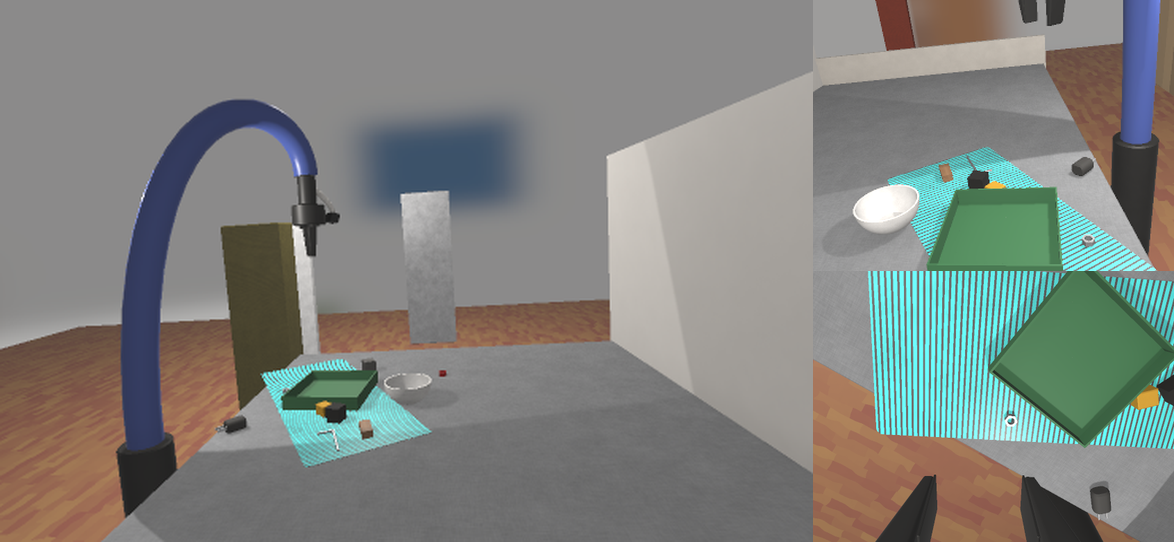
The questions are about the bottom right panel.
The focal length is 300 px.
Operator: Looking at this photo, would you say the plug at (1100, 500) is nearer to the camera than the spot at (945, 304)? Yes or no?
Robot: no
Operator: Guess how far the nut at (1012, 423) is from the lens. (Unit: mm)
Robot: 428 mm or so.
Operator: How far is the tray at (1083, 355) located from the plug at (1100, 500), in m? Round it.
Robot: Best guess: 0.22 m.
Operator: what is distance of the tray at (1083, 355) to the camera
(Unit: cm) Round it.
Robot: 40 cm from the camera.
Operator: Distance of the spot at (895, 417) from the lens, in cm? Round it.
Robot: Its depth is about 42 cm.
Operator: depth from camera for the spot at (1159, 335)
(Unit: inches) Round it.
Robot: It's 15 in away.
